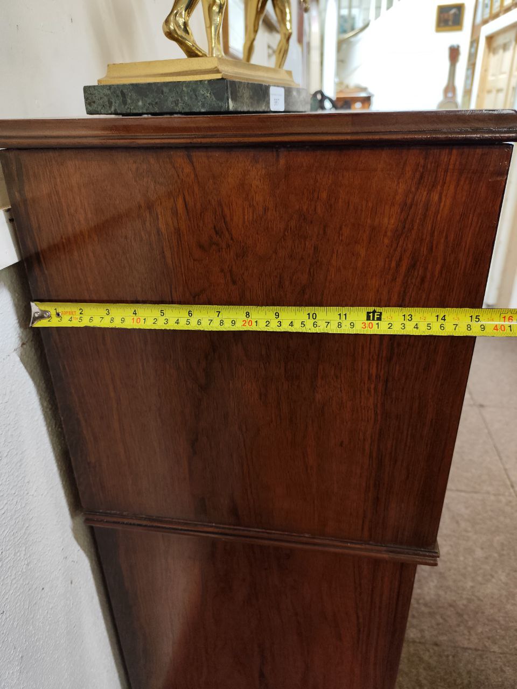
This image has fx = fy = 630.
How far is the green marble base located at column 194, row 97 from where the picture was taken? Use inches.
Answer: Relative to the camera, the green marble base located at column 194, row 97 sits at a depth of 20.3 in.
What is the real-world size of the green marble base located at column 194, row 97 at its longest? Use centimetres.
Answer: The longest measurement of the green marble base located at column 194, row 97 is around 18.5 cm.
